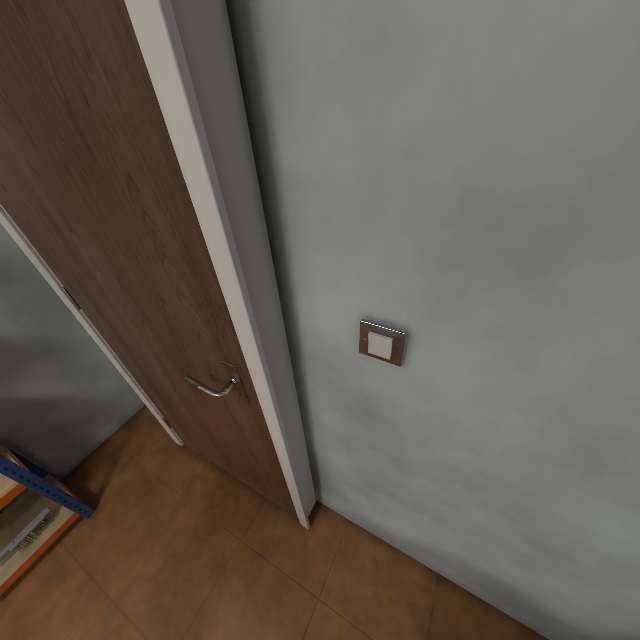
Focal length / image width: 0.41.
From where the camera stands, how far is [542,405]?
44.6cm

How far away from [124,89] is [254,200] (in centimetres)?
19.2

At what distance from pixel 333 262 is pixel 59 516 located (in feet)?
5.869

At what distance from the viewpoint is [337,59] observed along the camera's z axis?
310mm

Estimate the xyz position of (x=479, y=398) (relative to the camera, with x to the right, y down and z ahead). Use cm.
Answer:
(28.1, 13.8, 50.0)

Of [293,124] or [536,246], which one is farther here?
[293,124]

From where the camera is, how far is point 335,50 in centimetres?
30.6

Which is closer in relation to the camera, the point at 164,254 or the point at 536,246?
the point at 536,246

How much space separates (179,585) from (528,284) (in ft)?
5.406

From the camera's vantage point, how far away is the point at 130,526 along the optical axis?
1350mm

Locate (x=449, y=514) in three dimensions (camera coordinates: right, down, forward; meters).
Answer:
(0.371, 0.557, 0.813)

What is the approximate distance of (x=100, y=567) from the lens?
123.9 centimetres

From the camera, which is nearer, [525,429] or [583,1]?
[583,1]

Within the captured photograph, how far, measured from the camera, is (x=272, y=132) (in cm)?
39.4

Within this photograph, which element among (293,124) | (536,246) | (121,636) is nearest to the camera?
(536,246)

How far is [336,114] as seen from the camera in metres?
0.342

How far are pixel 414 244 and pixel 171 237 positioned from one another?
0.389m

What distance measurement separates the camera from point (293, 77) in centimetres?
34.1

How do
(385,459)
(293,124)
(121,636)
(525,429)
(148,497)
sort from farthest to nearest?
(148,497) → (121,636) → (385,459) → (525,429) → (293,124)

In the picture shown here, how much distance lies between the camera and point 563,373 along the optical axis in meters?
0.399

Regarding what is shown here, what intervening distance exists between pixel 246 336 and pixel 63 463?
69.18 inches

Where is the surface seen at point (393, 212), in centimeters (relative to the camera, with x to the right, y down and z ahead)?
(9.8, -14.4, 37.9)

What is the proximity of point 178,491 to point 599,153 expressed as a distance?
6.101ft
